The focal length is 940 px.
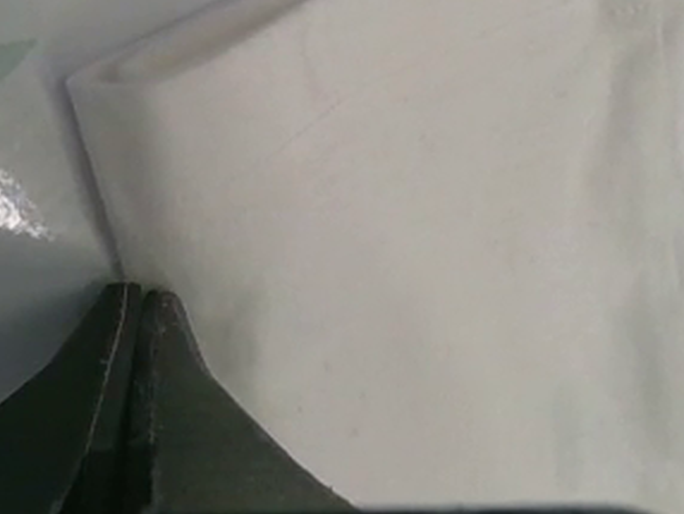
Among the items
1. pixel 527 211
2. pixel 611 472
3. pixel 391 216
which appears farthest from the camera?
pixel 611 472

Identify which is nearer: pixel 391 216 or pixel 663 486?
pixel 391 216

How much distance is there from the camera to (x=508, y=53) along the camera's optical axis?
0.19m

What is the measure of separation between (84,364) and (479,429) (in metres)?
0.12

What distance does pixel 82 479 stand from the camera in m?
0.08

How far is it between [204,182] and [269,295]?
0.084 feet

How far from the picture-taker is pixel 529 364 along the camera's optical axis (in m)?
0.21

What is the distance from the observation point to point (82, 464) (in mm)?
80

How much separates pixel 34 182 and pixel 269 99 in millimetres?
42

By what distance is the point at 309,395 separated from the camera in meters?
0.17

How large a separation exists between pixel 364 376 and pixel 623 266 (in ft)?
0.25

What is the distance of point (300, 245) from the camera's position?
16.6 cm

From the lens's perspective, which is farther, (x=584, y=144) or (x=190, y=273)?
(x=584, y=144)

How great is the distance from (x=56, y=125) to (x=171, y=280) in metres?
0.03

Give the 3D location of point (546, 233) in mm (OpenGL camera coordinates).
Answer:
(43, 6, -208)

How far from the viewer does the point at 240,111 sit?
15.0 cm

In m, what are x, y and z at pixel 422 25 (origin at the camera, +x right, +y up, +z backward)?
(0.015, 0.043, -0.173)

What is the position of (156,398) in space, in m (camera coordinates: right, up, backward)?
(-0.019, -0.015, -0.098)

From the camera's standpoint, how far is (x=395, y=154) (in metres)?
0.18

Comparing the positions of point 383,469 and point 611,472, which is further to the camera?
point 611,472

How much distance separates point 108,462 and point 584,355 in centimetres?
16.0

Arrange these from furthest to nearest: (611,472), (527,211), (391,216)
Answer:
1. (611,472)
2. (527,211)
3. (391,216)

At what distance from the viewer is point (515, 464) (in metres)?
0.22
